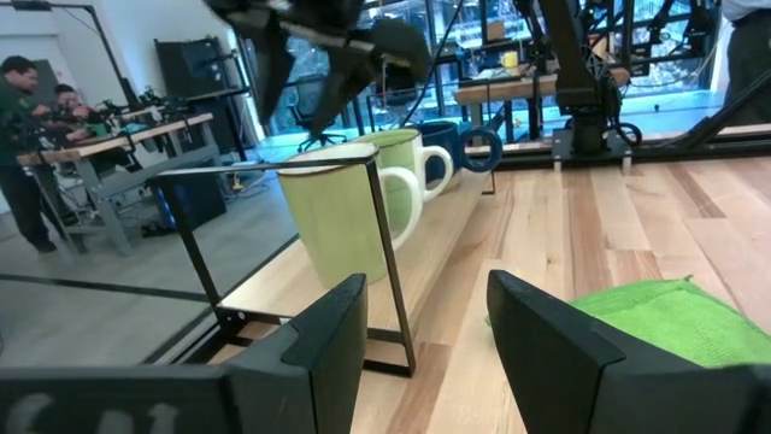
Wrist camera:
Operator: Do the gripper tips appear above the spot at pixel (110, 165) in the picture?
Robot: No.
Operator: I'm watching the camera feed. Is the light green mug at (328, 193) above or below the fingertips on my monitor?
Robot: In the picture, the light green mug at (328, 193) is above the fingertips.
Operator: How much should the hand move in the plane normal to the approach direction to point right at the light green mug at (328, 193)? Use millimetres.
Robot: You'd move 61 millimetres to the left and 33 millimetres down.
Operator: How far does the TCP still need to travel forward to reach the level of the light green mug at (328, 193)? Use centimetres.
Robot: Something like 21.1 centimetres.
